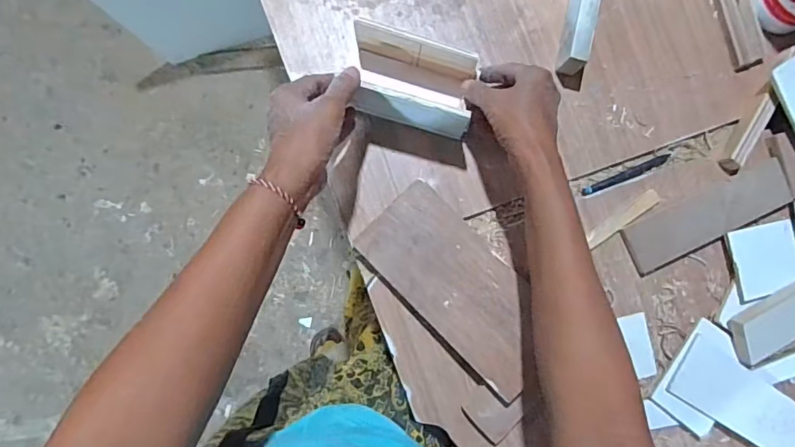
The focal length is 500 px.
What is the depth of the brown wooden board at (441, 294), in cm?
47.1
